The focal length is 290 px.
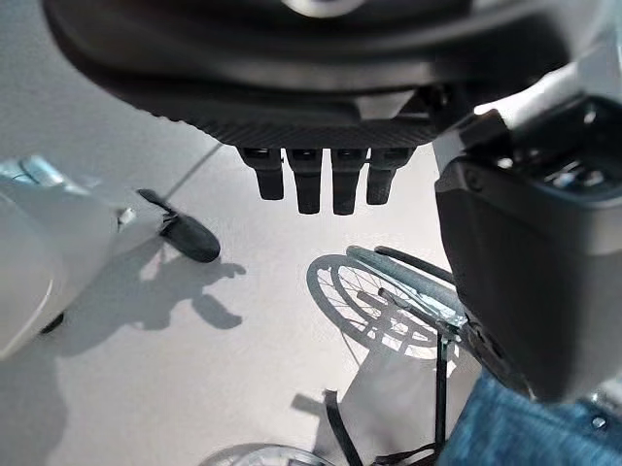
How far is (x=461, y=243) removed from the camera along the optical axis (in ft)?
0.243

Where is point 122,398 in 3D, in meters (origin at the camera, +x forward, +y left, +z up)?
(0.584, 0.403, -0.310)

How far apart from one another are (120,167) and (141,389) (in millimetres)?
439

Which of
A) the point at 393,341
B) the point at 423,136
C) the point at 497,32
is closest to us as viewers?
the point at 497,32

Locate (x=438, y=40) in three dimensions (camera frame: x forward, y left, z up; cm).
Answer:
(4.4, -1.7, 3.0)

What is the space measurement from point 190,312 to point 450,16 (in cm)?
66.0

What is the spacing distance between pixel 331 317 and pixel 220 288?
267mm

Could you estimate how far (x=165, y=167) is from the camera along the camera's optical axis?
1.858 feet

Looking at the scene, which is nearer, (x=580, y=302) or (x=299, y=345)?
(x=580, y=302)

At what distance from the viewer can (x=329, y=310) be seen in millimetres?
705

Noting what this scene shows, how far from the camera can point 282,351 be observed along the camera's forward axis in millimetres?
676

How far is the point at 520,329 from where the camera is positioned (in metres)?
0.071

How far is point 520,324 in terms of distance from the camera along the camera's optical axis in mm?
70

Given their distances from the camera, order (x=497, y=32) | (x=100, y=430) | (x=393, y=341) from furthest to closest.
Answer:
(x=393, y=341) → (x=100, y=430) → (x=497, y=32)

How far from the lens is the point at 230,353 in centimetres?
63.9

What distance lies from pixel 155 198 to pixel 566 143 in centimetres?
63.6

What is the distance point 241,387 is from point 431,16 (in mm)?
736

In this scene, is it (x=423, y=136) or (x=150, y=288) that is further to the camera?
(x=150, y=288)

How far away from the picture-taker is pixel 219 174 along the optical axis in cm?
59.4

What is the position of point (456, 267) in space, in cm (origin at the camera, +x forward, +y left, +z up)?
(8.4, -3.8, -0.7)

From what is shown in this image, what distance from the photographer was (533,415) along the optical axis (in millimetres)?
377

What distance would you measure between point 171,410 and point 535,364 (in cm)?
73.1

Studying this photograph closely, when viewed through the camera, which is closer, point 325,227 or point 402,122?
point 402,122
